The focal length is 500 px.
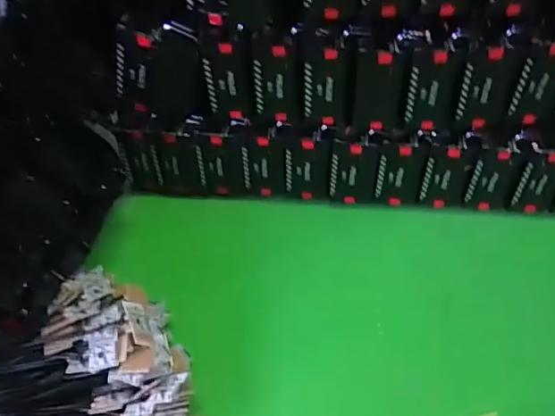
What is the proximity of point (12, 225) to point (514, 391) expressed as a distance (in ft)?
1.80

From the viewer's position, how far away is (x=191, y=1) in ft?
1.61

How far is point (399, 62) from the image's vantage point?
0.52m

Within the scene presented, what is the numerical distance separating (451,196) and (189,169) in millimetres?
337

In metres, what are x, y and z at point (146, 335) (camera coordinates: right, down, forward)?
(-0.118, 0.114, 0.455)

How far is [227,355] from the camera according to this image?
493 millimetres

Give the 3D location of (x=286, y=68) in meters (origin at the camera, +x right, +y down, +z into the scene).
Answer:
(0.010, -0.150, 0.541)

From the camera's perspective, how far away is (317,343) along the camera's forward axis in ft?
1.65

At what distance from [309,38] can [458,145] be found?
0.713 feet

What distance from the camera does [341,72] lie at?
536 millimetres

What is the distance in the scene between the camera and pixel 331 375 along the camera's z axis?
475 millimetres

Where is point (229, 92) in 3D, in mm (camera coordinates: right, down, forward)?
(-54, -130, 570)

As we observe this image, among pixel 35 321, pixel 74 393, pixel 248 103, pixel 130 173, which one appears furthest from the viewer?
pixel 130 173

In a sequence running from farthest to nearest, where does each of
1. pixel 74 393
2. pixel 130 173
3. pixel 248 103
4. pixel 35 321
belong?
1. pixel 130 173
2. pixel 248 103
3. pixel 35 321
4. pixel 74 393

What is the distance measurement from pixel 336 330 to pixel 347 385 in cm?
6.2

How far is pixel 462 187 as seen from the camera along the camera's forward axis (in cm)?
62.8

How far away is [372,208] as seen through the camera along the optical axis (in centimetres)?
65.9

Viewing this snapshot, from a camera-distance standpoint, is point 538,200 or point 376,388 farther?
point 538,200

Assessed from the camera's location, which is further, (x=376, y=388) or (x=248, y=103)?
(x=248, y=103)

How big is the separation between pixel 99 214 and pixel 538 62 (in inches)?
21.02

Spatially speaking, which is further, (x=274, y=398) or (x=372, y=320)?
(x=372, y=320)

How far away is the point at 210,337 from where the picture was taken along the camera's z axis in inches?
20.03

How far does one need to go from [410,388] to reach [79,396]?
11.59 inches
